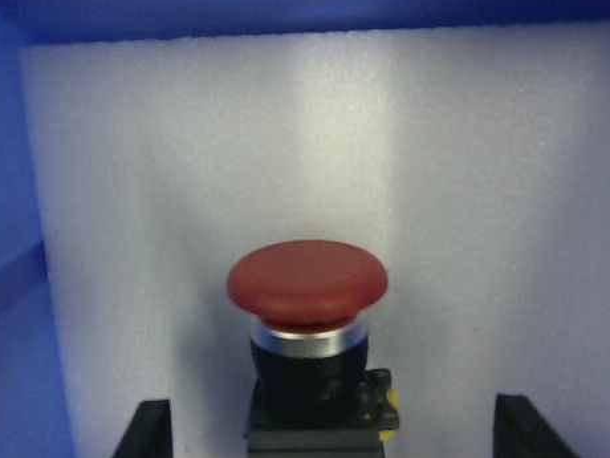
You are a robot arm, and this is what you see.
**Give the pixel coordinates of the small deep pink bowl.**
Not in this picture.

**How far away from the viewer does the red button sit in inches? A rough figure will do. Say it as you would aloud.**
Six inches.

